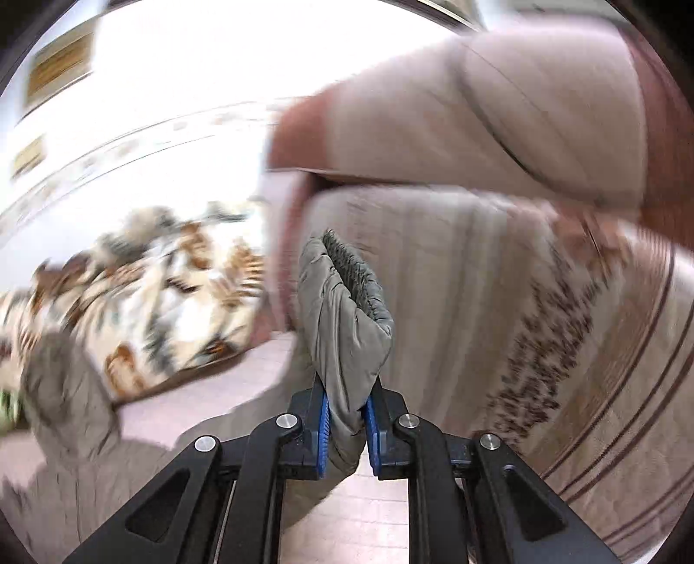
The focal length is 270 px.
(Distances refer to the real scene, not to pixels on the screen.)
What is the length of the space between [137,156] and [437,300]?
0.843m

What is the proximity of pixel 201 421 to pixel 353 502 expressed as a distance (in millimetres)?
311

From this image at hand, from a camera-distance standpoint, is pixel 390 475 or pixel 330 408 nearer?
pixel 390 475

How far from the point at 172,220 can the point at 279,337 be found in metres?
0.417

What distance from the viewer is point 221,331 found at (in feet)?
1.632

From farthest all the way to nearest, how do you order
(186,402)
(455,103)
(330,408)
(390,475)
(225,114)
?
(225,114) > (186,402) > (455,103) > (330,408) > (390,475)

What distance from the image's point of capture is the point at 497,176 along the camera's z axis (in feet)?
0.626

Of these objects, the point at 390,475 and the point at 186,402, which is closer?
the point at 390,475

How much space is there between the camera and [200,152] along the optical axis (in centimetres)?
62.0

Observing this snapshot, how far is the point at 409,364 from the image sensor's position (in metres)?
0.304

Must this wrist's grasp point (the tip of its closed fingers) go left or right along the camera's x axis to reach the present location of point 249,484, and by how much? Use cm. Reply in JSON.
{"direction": "left", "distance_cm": 2.4}

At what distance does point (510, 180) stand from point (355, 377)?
8.41 inches

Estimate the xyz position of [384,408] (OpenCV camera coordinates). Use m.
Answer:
(0.014, 0.038, 0.086)

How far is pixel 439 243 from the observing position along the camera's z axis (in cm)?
23.6

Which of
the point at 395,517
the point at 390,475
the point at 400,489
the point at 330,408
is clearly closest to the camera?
the point at 390,475

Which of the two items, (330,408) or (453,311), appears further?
(453,311)

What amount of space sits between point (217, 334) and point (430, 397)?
414 mm

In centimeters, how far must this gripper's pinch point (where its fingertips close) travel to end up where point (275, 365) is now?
44.4

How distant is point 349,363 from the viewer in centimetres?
9.4

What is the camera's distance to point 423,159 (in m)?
0.255

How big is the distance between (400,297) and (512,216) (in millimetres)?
161

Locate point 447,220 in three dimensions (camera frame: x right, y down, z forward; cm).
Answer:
(9.6, -7.2, 22.3)

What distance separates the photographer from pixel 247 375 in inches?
20.40

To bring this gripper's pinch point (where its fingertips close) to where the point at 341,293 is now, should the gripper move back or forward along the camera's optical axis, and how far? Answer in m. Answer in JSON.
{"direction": "back", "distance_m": 0.023}

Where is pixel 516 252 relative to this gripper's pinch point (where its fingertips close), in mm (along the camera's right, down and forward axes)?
(129, -71, 37)

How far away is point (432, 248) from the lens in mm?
246

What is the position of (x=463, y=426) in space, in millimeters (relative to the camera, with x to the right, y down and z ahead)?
(126, 132, 235)
